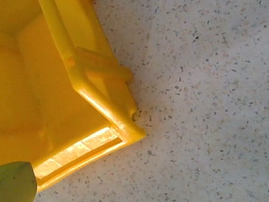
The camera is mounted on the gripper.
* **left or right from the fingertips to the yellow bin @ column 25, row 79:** left
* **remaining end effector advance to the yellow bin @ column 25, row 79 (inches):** 6.8
